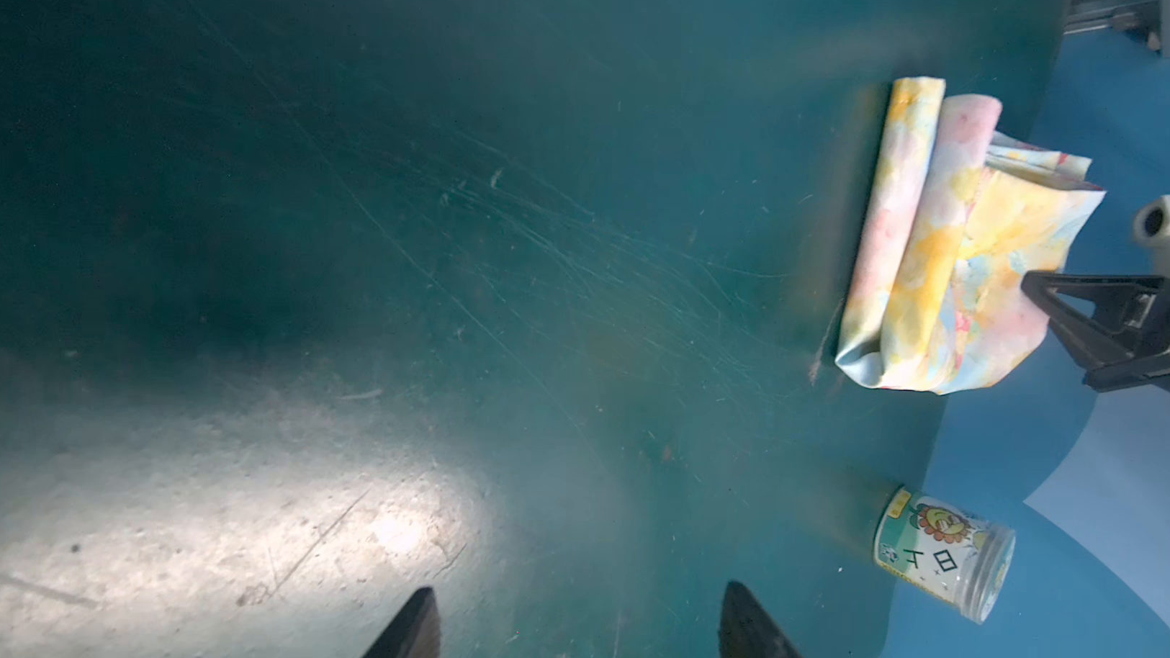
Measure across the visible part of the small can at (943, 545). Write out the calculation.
Physical span ≈ 7.5 cm
Edges: (925, 591), (958, 509)
Apparent span = √((958 − 925)² + (591 − 509)²) = 88 px
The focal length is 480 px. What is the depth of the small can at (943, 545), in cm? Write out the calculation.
Depth = focal length × physical span ÷ apparent span = 480 × 7.5 ÷ 88 = 40.9 cm
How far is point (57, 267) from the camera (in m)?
0.096
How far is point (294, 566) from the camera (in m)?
0.136
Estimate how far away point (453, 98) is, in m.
0.136
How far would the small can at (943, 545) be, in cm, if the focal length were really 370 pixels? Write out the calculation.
Depth = focal length × physical span ÷ apparent span = 370 × 7.5 ÷ 88 = 31.5 cm
